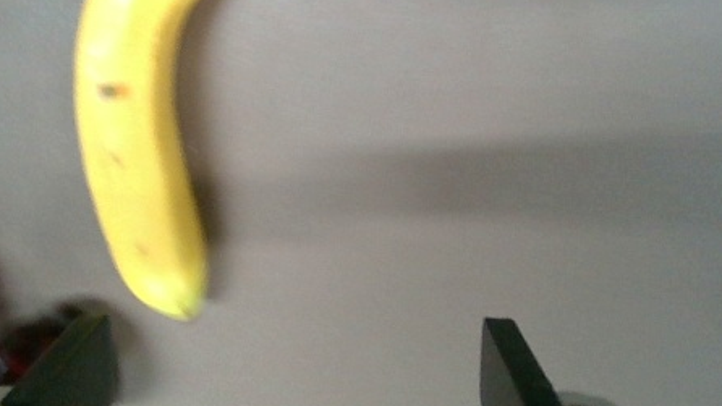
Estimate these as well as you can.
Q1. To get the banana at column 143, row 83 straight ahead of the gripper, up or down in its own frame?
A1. Up

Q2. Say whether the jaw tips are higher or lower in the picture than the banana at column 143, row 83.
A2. Lower

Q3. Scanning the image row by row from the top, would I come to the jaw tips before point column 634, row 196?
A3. No

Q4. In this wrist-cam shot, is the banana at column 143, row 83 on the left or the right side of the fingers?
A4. Left

